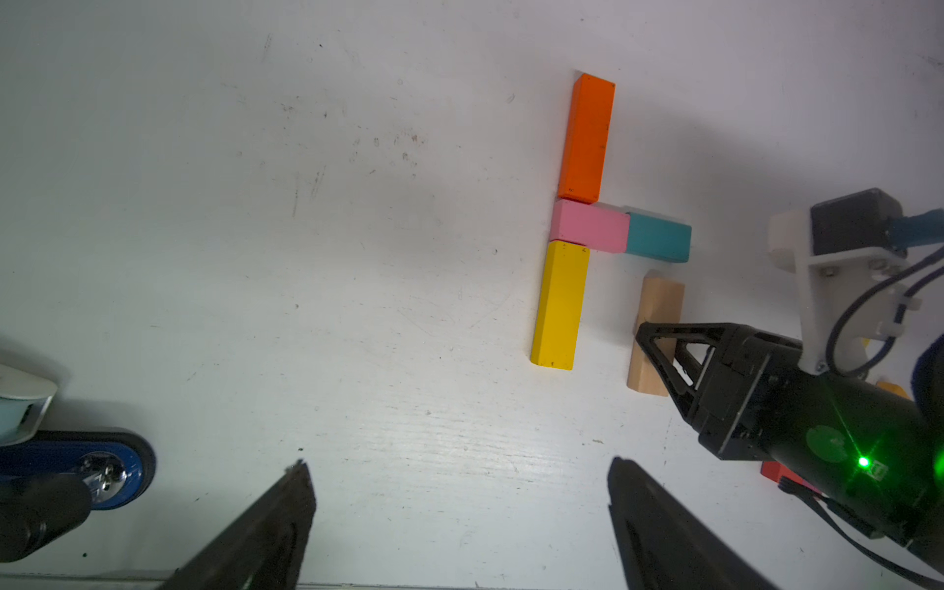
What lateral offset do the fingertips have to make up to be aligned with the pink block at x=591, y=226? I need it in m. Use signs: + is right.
0.094
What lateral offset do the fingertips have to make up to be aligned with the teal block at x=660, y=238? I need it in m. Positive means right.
0.153
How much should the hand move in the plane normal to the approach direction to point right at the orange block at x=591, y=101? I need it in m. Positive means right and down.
[0.094, -0.095]
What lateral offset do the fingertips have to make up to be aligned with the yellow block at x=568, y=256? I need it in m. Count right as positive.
0.075
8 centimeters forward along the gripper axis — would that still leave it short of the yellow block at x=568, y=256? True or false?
True.
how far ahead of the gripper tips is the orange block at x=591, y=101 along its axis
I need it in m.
0.222
